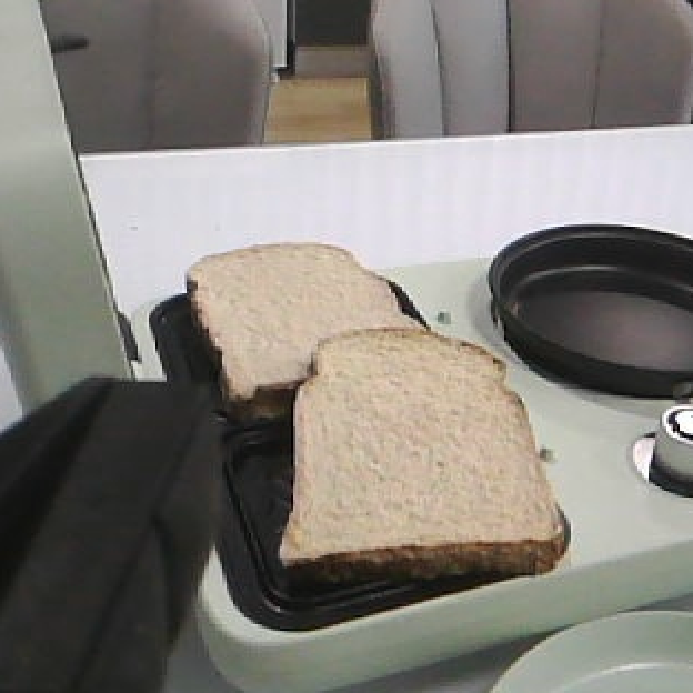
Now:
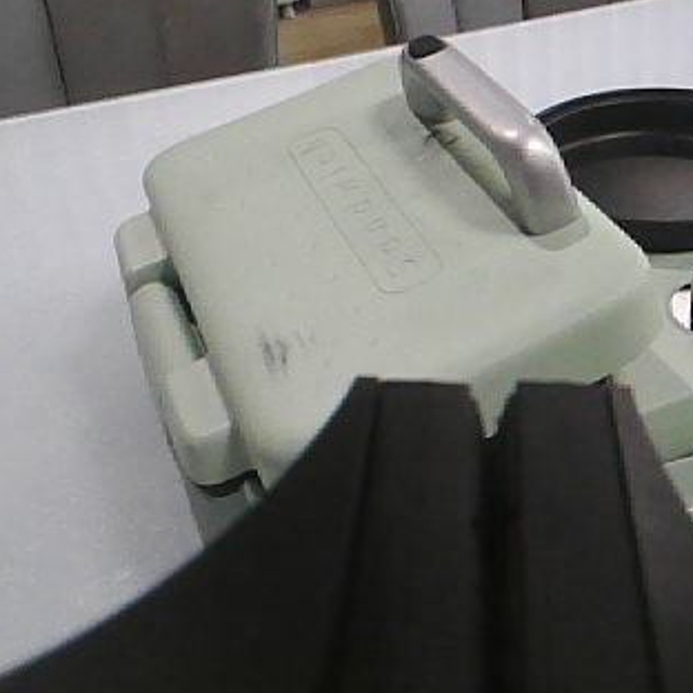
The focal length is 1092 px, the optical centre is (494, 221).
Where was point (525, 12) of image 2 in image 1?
[511, 122]
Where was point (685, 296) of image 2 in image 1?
[648, 444]
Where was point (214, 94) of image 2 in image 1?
[200, 165]
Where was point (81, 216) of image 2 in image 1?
hidden
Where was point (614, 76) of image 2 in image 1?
[594, 203]
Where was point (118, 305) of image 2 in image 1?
hidden
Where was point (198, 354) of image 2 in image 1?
hidden
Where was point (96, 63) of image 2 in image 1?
[81, 111]
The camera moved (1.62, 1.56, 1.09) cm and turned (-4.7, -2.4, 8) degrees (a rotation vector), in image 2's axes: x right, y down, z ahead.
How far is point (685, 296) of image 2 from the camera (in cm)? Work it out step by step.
In image 1: (648, 444)
Lens distortion: small
Without the rotation = (648, 444) rotated by (4.7, 2.4, -8) degrees = (716, 327)
Shift in x = 716 - 685 = 31 px
Pixels from centre = 716 - 494 = 222 px
Depth = (focal length * move right - pixels from centre * move ahead) / shift = (1092 * 1.62 - 222 * 1.09) / 31 = (1769.04 - 241.98) / 31 = 1527.06 / 31 = 49.3 cm
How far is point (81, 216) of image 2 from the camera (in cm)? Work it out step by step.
In image 1: hidden, so can't triangulate
Estimated depth ~ 71.5 cm
